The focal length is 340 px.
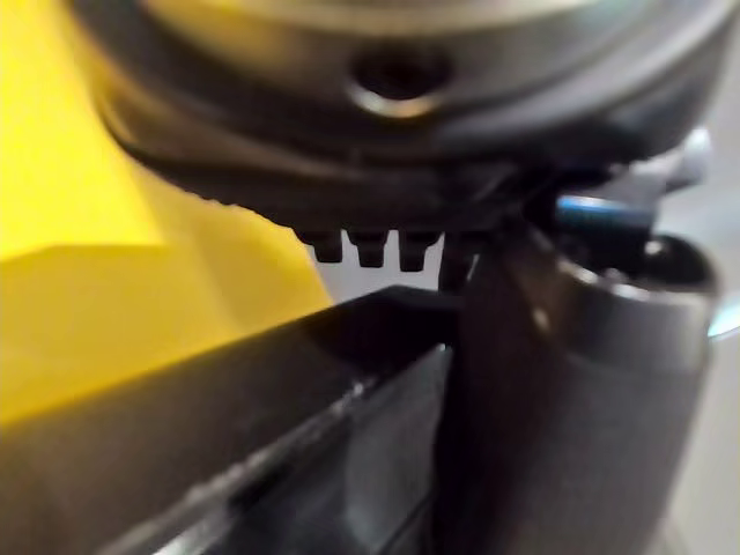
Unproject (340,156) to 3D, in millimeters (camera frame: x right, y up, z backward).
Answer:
(-7, 20, -48)

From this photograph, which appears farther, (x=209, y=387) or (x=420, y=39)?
(x=209, y=387)

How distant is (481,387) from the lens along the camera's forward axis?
0.198ft

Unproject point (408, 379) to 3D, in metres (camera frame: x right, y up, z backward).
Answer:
(0.004, -0.016, -0.068)

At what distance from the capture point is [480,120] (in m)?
0.04

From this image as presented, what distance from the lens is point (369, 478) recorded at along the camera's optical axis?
2.49 inches

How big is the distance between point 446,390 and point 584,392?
3.1 centimetres

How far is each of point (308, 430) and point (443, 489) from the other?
0.03m

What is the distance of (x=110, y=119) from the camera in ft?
0.17

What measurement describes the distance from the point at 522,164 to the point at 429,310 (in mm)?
38

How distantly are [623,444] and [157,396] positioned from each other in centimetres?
6.3

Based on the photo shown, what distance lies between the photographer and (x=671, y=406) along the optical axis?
4.4 cm

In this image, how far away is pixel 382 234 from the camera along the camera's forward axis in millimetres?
101

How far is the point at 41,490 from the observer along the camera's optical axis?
0.155ft

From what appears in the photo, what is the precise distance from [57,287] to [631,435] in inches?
7.22

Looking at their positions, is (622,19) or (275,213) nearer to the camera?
(622,19)

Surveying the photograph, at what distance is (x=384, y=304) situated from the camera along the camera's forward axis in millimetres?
83

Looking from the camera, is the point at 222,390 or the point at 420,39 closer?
the point at 420,39

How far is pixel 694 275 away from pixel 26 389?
17.6 centimetres

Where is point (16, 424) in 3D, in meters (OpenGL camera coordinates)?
(-0.070, -0.024, -0.063)

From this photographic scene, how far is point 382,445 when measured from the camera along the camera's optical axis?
0.07m
